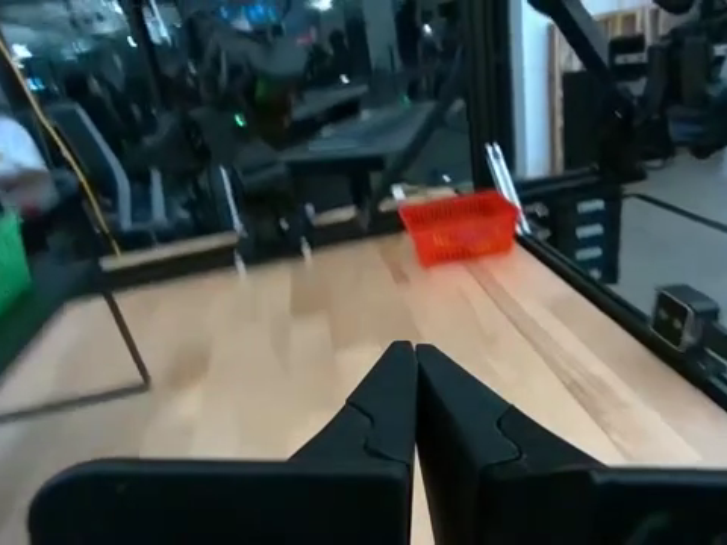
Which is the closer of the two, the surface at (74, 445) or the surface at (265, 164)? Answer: surface at (74, 445)
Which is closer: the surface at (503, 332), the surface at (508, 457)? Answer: surface at (508, 457)
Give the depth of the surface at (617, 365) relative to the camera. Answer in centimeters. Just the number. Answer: 43.4
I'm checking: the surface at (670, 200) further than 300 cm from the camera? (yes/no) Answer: no
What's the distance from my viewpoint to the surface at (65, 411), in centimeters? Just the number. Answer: 53.2
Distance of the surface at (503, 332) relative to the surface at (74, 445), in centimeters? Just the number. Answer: 44.5
